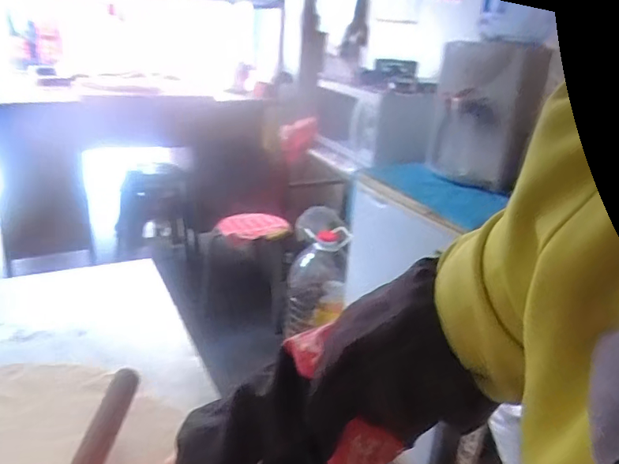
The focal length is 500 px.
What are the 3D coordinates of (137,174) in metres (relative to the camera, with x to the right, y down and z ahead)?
(-0.958, -0.324, 2.789)

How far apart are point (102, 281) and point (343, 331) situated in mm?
743

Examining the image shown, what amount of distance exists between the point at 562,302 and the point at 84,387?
580 millimetres

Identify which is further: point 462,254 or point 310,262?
point 310,262

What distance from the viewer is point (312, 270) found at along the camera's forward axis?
207.1cm

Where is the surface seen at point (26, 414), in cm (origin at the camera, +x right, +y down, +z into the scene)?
(-32.4, 20.9, 57.2)

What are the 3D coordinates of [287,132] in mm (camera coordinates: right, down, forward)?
(-111, -507, 2559)

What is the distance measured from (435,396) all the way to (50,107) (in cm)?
206.2

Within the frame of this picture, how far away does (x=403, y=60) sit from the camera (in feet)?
6.436

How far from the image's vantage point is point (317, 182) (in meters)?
2.884

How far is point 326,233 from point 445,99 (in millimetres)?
793

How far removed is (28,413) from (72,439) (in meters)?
0.075

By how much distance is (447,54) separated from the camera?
4.692ft

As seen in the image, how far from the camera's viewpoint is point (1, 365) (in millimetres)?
635

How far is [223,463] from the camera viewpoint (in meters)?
0.383

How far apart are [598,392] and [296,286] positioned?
1901mm

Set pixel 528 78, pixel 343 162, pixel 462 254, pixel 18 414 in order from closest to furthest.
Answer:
pixel 462 254 → pixel 18 414 → pixel 528 78 → pixel 343 162

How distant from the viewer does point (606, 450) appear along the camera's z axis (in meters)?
0.190

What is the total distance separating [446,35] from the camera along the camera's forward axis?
201.3 centimetres

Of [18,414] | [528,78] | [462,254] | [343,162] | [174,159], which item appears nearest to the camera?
[462,254]

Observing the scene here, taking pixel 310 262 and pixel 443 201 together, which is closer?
pixel 443 201

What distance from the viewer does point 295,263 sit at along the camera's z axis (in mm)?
2026

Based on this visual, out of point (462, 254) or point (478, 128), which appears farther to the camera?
point (478, 128)
